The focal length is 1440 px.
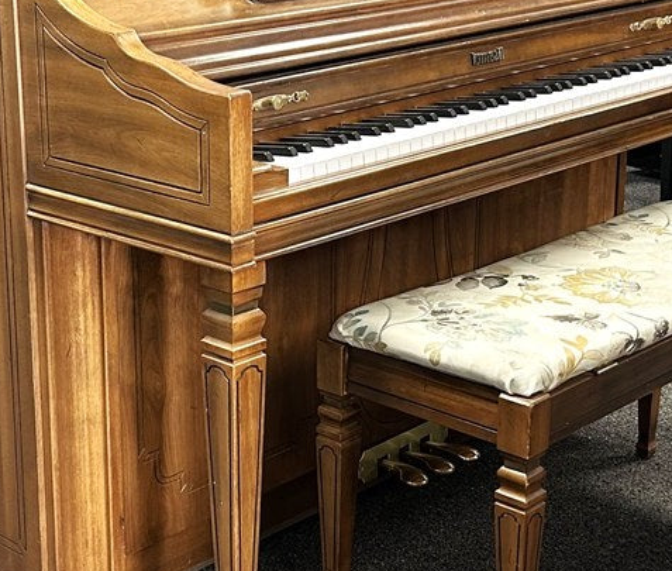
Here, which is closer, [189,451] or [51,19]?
[51,19]

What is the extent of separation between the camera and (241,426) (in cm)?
182

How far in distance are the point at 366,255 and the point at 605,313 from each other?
576mm

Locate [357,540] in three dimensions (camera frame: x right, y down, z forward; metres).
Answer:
(0.04, 0.43, 2.45)

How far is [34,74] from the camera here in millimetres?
1880

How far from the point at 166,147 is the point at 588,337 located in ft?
2.02

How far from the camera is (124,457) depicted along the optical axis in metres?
2.14

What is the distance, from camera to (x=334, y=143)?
6.21ft

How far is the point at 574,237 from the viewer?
238 centimetres

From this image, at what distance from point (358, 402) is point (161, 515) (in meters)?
0.39

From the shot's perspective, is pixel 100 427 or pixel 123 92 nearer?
pixel 123 92

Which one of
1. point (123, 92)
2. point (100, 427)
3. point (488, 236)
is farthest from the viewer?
point (488, 236)

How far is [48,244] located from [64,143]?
17cm

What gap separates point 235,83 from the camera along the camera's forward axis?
1.91 meters

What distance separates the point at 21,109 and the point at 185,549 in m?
0.77

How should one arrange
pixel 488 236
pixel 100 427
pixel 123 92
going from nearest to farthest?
pixel 123 92 → pixel 100 427 → pixel 488 236

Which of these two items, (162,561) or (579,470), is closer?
(162,561)

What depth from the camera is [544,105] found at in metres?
2.16

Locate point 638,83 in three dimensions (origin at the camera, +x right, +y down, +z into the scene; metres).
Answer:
(0.50, -0.33, 2.35)

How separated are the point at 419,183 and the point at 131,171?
0.40 m

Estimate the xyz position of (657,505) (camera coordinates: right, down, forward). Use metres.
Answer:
(0.58, 0.40, 2.59)

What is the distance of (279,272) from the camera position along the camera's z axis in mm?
2303

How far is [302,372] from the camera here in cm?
242
